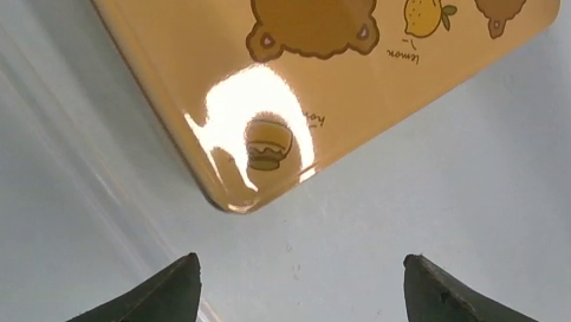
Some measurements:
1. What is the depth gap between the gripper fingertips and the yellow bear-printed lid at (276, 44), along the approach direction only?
~73 millimeters.
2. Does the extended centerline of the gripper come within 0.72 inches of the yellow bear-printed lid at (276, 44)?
Nope.
